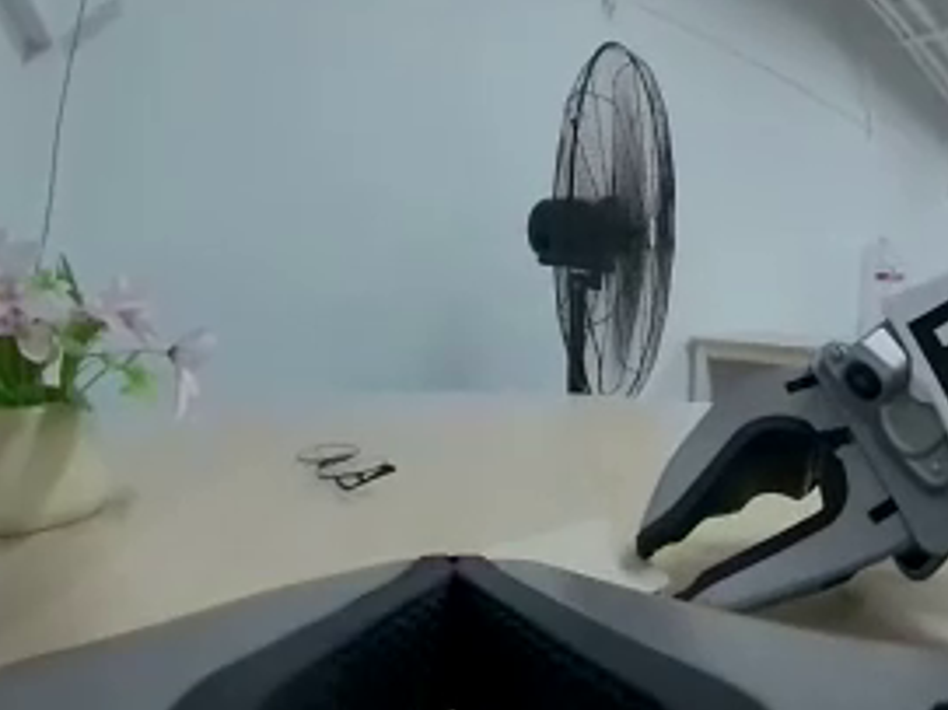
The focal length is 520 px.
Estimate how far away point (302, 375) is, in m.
1.382
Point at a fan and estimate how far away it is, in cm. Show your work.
Location: (603, 232)
Edge pixels: (529, 218), (673, 218)
Span in the image = 673 - 529 = 144 px
Real span: about 29.1 cm
Distance = focal length * real span / span in the image = 520 * 29.1 / 144 = 105.1 cm
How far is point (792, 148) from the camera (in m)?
2.344
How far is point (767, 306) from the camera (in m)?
2.251
